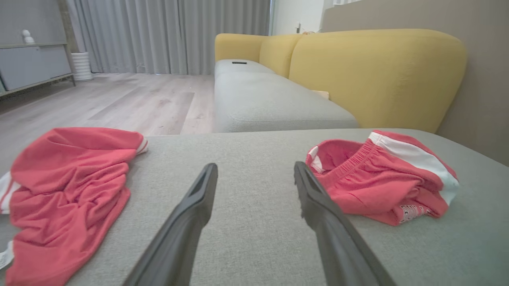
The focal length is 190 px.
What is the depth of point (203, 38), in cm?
331.3
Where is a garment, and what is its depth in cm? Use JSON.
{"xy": [389, 183], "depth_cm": 25.6}
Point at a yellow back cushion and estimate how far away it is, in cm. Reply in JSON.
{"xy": [278, 45], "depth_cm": 191.4}
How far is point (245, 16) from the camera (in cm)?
326.4
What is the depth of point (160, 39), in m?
3.201
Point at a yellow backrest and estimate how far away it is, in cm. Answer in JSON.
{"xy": [389, 72], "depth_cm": 70.4}
